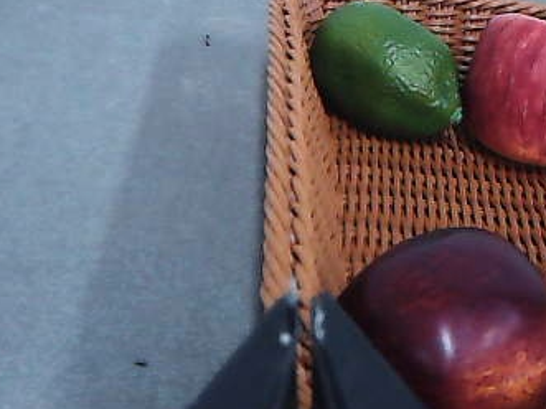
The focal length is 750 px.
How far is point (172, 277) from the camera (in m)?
0.291
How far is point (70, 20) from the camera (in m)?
0.462
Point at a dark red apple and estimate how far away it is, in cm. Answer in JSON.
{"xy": [469, 324], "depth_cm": 20.0}
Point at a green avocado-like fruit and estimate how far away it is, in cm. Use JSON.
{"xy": [385, 66], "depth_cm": 35.0}
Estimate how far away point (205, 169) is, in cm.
35.3
